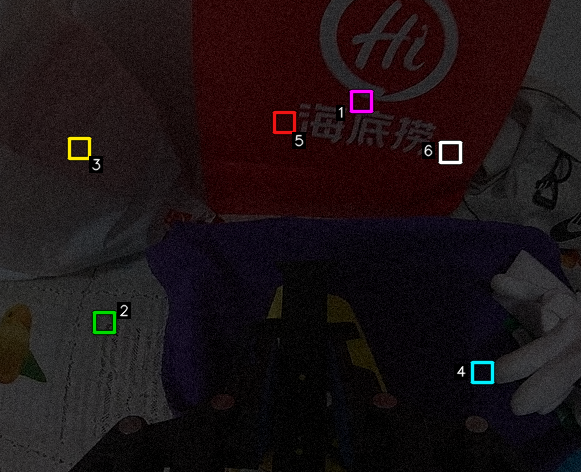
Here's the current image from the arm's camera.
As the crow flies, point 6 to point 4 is 17 centimetres.
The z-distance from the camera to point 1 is 17 centimetres.
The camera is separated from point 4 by 17 centimetres.
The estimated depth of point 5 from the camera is 19 centimetres.
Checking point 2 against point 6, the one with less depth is point 2.
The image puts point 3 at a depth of 13 centimetres.
